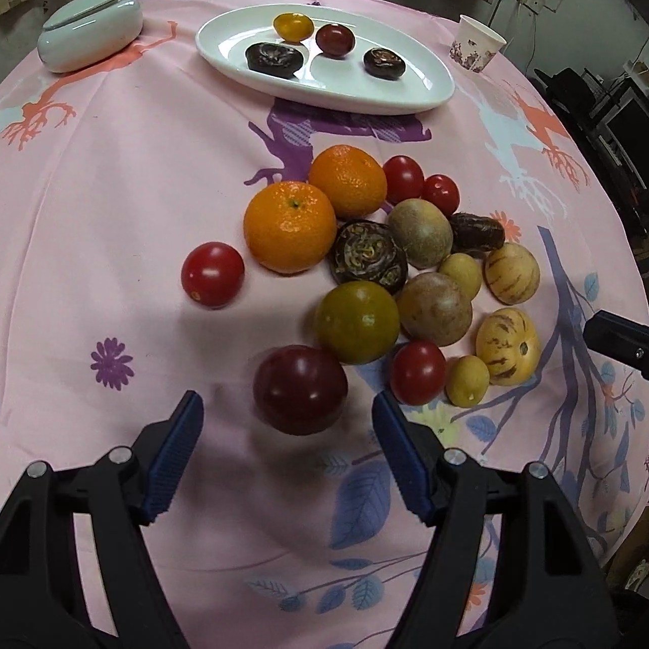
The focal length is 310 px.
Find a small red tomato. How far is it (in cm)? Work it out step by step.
Position in the image: (212, 273)
Opposite edges: (198, 302), (227, 244)
Size in pixels = sqrt((227 - 198)^2 + (302 - 244)^2) = 65 px
Actual size ≈ 3.0 cm
Distance from the camera = focal length * actual size / size in pixels = 310 * 3.0 / 65 = 14.3 cm
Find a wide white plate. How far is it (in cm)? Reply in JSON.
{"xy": [341, 85], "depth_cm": 21.5}
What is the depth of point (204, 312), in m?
0.152
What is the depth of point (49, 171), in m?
0.163
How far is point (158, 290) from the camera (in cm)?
15.2
